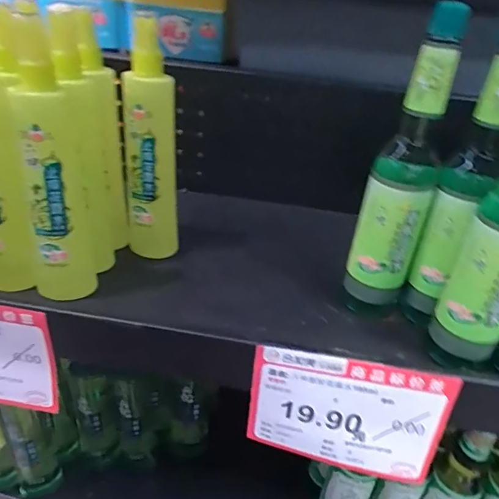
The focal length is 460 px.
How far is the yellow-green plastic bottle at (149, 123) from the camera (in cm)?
40.3
